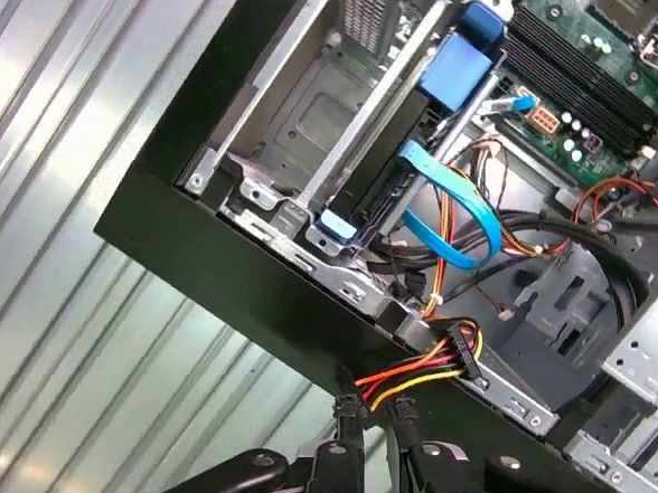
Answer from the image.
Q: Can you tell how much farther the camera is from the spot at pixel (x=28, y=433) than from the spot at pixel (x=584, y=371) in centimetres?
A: around 12.9 cm
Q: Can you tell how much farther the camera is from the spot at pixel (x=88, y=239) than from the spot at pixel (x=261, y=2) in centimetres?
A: around 19.2 cm
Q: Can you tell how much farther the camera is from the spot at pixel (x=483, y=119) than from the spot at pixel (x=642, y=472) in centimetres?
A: around 13.5 cm
